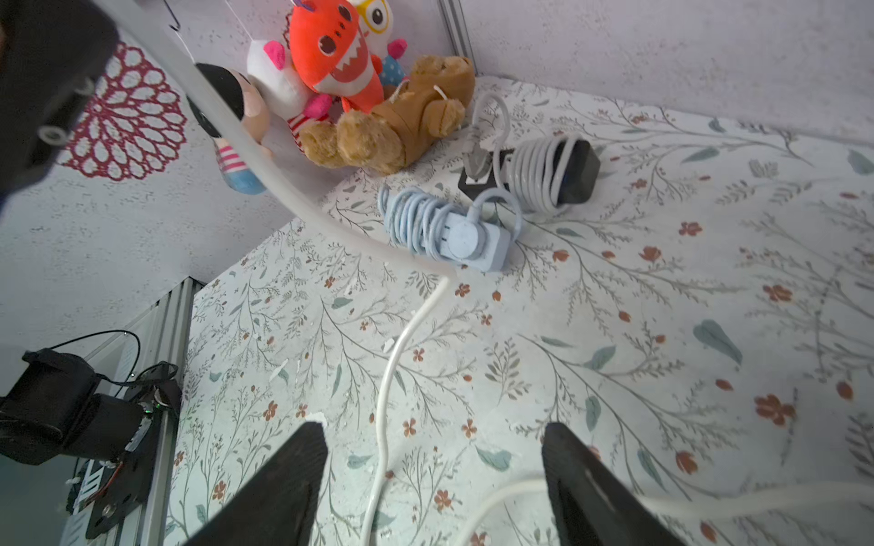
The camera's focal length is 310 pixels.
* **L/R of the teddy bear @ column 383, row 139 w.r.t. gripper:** Left.
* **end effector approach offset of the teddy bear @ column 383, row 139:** 15.7 inches.
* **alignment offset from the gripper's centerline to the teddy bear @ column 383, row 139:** Left by 2.9 inches; up by 1.8 inches.
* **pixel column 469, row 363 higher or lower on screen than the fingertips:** Higher.
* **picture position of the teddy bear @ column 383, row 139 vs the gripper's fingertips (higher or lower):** Higher.
